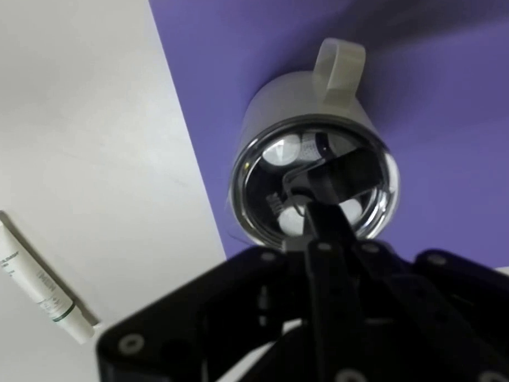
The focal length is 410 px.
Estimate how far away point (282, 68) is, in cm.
27.3
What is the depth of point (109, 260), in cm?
36.0
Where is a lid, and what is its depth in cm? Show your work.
Position in the image: (317, 158)
Edges: (230, 189), (396, 170)
Size in pixels = √((396 - 230)² + (189 - 170)²) = 167 px
Actual size ≈ 8.2 cm
Depth = focal length · actual size / size in pixels = 410 · 8.2 / 167 = 20.1 cm
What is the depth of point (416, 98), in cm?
27.8
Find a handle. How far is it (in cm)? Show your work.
Position in the image: (339, 67)
Edges: (329, 105), (346, 41)
Size in pixels = √((346 - 329)² + (105 - 41)²) = 66 px
Actual size ≈ 3.2 cm
Depth = focal length · actual size / size in pixels = 410 · 3.2 / 66 = 19.9 cm
